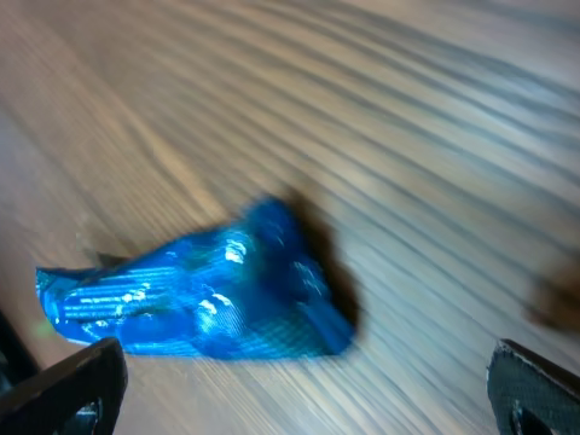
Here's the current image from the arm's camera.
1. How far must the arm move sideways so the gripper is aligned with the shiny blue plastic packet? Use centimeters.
Left: 2.8 cm
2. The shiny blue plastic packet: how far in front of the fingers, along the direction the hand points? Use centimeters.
3.3 cm
